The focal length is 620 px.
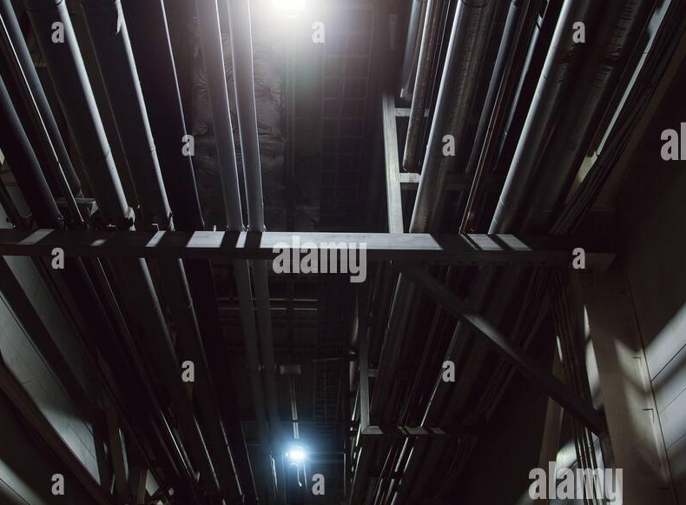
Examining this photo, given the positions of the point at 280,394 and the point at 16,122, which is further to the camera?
the point at 280,394

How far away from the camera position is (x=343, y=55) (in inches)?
222

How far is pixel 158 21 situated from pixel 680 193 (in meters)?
3.36

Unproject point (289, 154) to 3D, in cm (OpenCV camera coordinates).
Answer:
(-51, -91, 582)

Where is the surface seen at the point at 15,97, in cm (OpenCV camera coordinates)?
(-214, -100, 401)

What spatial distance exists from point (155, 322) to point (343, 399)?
431cm

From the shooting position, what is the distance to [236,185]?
14.2ft

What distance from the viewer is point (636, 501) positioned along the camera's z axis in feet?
11.9

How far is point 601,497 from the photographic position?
3.85 meters

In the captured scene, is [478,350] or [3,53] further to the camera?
[478,350]

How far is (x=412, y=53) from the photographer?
16.8 feet

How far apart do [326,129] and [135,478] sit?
5.68 meters

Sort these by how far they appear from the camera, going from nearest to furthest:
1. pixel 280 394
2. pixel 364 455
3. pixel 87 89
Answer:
pixel 87 89, pixel 364 455, pixel 280 394

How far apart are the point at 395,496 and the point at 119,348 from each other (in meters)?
4.83

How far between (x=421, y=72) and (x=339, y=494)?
1047 cm

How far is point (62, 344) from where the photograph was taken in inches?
248

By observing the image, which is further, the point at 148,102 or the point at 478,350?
the point at 478,350

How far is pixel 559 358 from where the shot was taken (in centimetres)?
478

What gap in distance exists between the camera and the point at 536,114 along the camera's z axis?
3768 mm

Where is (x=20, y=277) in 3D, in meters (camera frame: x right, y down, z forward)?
(-2.92, 0.23, 5.46)

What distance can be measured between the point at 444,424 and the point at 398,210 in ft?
10.4

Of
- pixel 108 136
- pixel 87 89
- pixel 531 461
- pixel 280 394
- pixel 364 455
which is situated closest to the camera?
pixel 87 89

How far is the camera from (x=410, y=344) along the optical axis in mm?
6078
